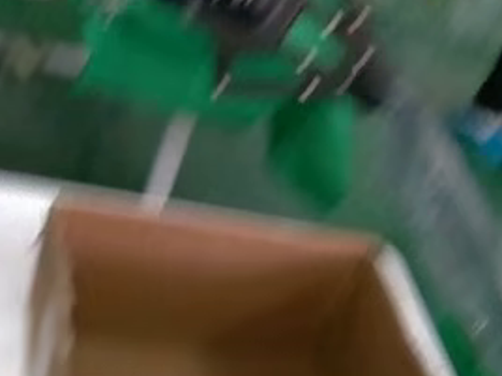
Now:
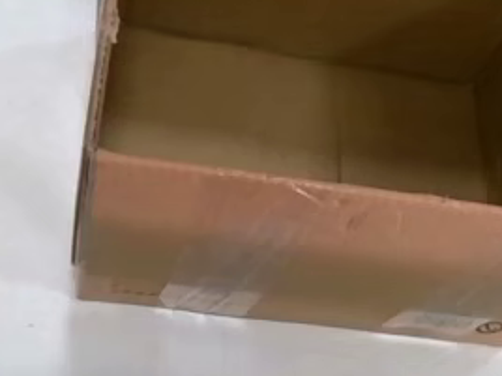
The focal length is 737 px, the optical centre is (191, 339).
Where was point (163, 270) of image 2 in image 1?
out of view
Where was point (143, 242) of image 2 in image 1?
out of view
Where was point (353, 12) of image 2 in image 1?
[216, 310]
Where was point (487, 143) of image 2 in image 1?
out of view
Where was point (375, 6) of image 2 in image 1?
[232, 305]
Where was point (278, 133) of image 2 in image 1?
out of view
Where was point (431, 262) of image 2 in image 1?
out of view
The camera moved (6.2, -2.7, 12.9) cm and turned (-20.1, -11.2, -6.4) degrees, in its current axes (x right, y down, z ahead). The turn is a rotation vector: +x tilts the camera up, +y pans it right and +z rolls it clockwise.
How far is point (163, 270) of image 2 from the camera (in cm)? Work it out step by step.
Same point in image 1: out of view, so can't triangulate
Depth by eye ≈ 42.9 cm
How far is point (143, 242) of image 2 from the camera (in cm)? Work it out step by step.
Same point in image 1: out of view, so can't triangulate
Depth by eye ≈ 39.7 cm
